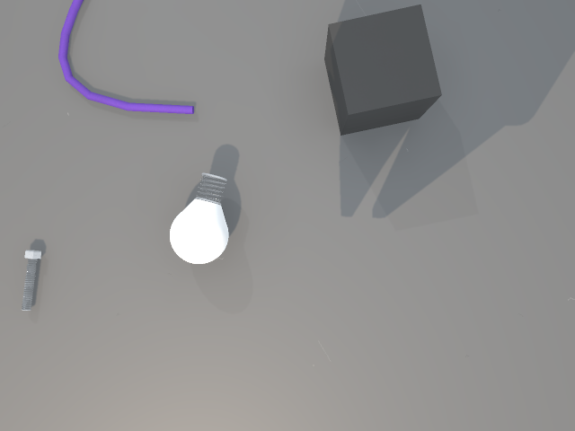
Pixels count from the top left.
From where the picture was taken, point <444, 291> is about 260 mm away.
The depth of point <258, 126> is 268 mm.
Relative to the camera, the cube @ <381, 69> sits at a depth of 223 mm.
From the lens, the bulb @ <201, 224> is about 237 mm away.
The 3D distance between the cube @ <381, 69> and the bolt @ <30, 277> comes to 213 mm.
Going straight from the bulb @ <201, 224> to point <149, 339> covers 76 mm.
Between point <376, 222> and point <444, 291>, the distance is 52 mm.
